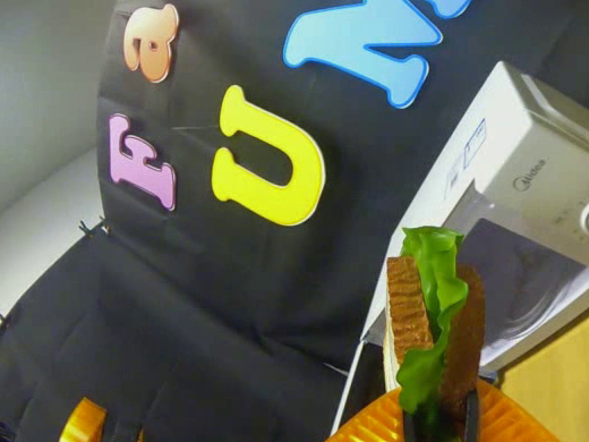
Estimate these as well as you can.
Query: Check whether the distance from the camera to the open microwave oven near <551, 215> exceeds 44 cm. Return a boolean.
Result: false
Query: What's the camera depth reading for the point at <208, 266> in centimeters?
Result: The point at <208, 266> lies at roughly 107.7 cm from the camera.
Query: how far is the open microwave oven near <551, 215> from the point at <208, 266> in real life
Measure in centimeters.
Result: A string stretched from the point at <208, 266> to the open microwave oven near <551, 215> would measure 97.5 cm.
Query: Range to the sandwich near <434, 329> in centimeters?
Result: The estimated depth of the sandwich near <434, 329> from the camera is 12.4 cm.
